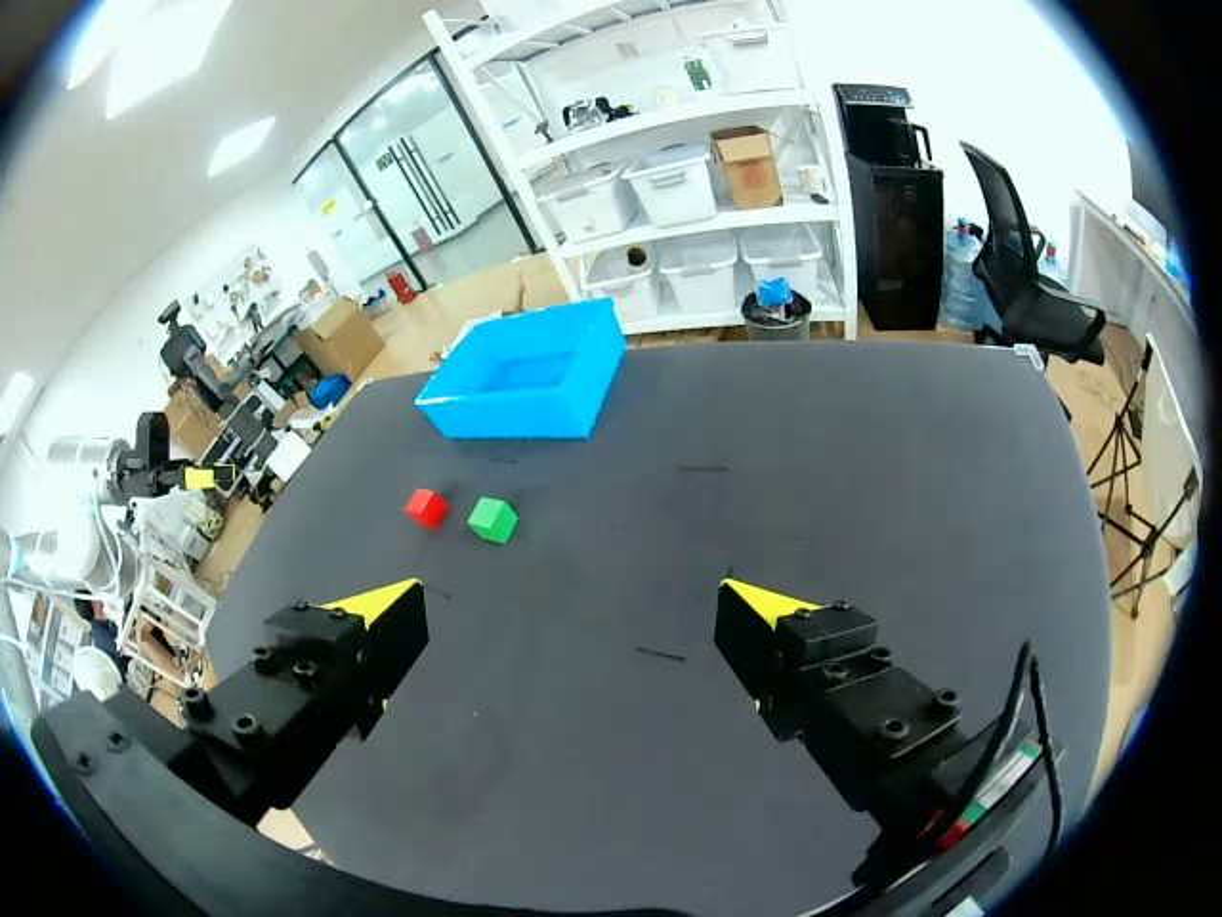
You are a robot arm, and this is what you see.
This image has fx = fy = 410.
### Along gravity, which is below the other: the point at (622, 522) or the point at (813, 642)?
The one that's lower is the point at (622, 522).

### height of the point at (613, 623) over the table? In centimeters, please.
Measured up from the table, the point at (613, 623) is at 0.0 cm.

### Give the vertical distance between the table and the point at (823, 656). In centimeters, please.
The point at (823, 656) is 18.8 cm above the table.

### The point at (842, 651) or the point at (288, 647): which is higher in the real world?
Of the point at (842, 651) and the point at (288, 647), the point at (288, 647) is higher.

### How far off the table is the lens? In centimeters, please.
The lens's height over the table is 27.5 cm.

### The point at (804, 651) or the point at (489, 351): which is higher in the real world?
The one that's higher is the point at (804, 651).

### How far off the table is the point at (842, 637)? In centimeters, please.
The point at (842, 637) is 18.9 cm above the table.

